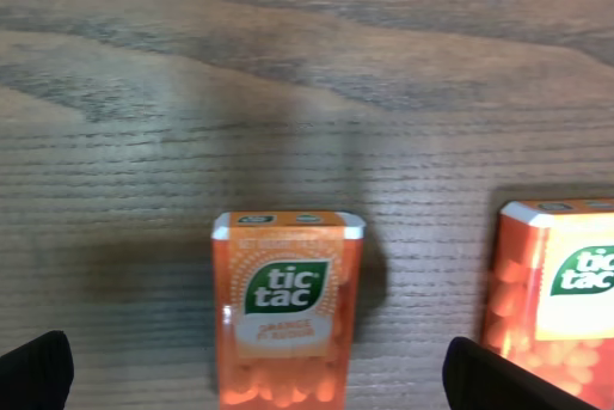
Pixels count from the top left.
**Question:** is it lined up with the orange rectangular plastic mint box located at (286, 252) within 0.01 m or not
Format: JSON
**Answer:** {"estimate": false}

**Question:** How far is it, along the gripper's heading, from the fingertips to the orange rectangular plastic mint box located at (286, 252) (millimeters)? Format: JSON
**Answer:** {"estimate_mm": 12}

